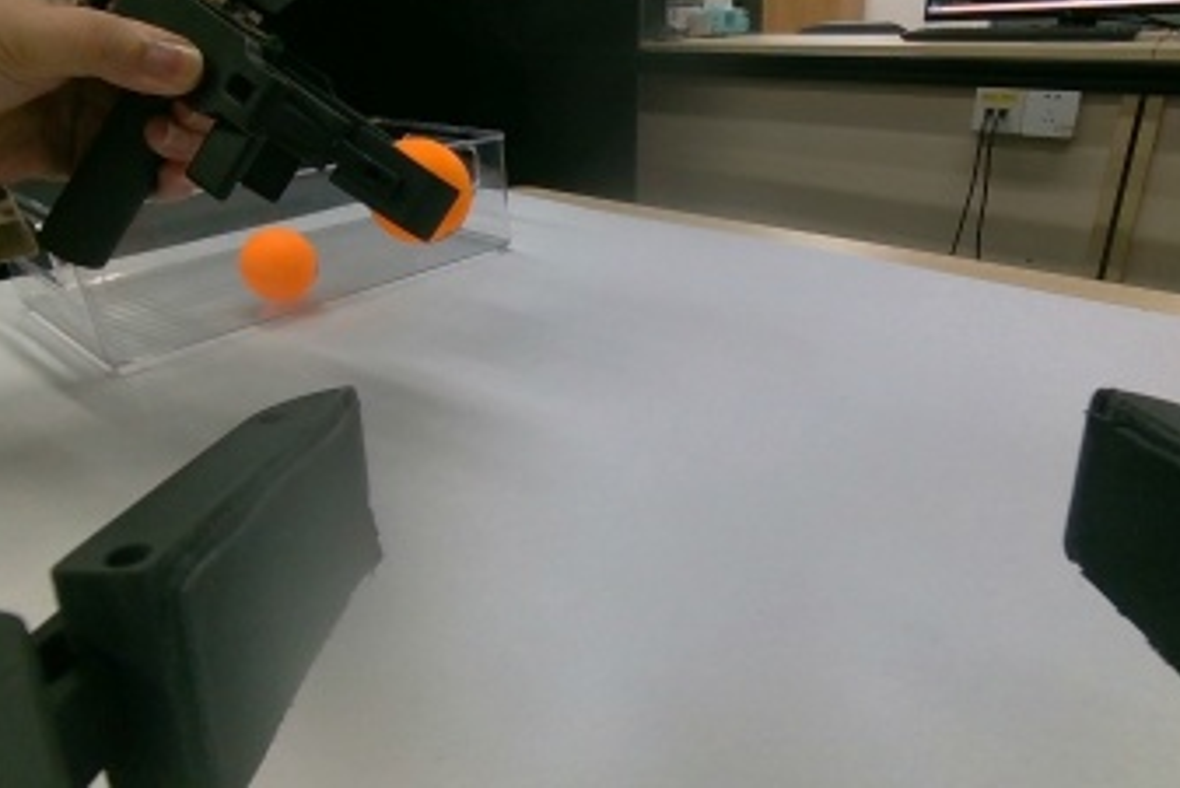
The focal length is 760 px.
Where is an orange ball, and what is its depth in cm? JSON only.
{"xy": [278, 253], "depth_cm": 39.5}
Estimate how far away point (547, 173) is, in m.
1.203
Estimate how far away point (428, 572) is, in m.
0.226
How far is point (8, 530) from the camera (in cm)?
25.1
